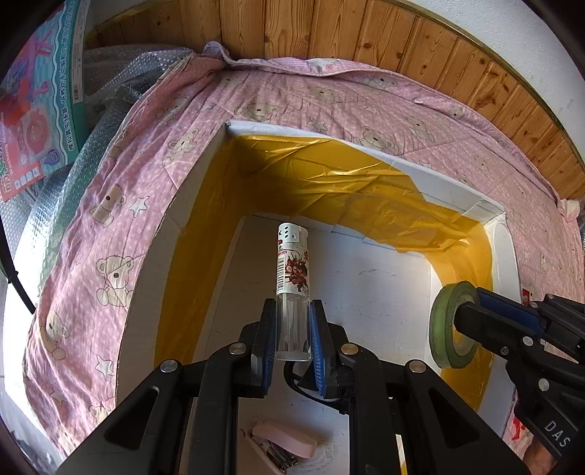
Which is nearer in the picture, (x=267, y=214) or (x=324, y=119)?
(x=267, y=214)

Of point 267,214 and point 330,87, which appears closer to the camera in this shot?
point 267,214

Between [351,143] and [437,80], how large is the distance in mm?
434

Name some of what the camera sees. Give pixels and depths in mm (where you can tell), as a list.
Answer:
- white box (183, 205): 110 mm
- pink stapler (285, 442)
- green tape roll (442, 329): 84 mm
- clear bottle (293, 278)

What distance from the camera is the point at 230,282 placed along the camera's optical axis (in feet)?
0.671

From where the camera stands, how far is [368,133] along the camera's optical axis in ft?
0.954

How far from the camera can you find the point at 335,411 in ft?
0.547

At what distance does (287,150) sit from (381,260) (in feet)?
0.501

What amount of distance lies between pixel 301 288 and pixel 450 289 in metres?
0.080

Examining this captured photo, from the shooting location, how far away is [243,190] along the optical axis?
0.184 metres

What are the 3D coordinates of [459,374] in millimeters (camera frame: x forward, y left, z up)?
(127, -141, -107)

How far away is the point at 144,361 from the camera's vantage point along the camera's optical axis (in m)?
0.091

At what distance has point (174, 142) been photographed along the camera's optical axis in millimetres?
261

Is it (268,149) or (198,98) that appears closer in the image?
(268,149)

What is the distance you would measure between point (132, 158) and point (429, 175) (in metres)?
0.368

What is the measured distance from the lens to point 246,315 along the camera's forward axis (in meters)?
0.196

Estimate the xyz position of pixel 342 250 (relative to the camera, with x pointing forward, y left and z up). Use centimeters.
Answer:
(22.6, -5.1, -0.2)

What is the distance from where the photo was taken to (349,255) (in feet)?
0.737
